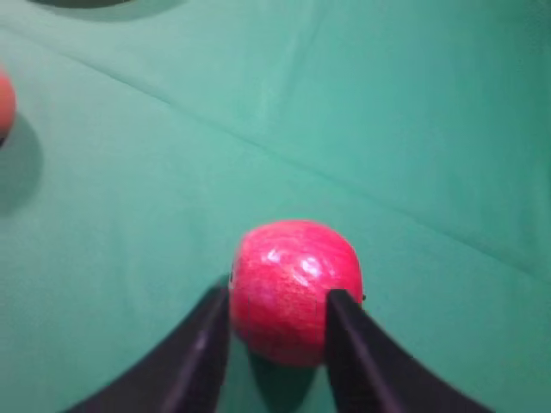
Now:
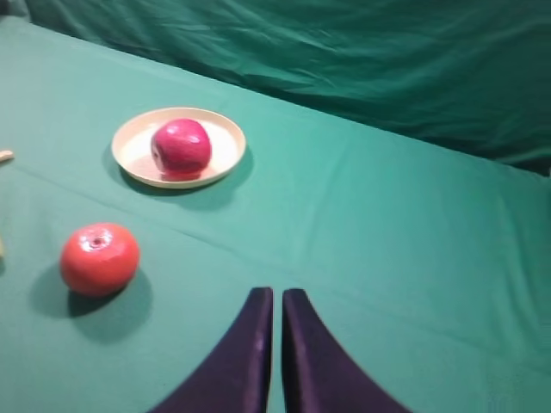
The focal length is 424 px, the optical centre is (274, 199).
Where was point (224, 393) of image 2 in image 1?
on the gripper
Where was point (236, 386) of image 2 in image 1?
on the gripper
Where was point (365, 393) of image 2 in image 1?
on the gripper
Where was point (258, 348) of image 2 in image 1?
on the gripper
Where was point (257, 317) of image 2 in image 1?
on the gripper
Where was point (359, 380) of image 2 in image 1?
on the gripper
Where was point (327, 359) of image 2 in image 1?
on the gripper
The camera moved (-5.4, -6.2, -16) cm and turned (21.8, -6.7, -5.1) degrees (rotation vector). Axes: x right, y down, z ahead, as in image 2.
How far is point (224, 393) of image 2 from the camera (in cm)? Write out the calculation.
Match in image 1: it moves with the camera, so can't triangulate
Depth by eye ≈ 7.0 cm
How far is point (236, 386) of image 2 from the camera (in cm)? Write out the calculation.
Match in image 1: it moves with the camera, so can't triangulate
Depth by eye ≈ 7.2 cm
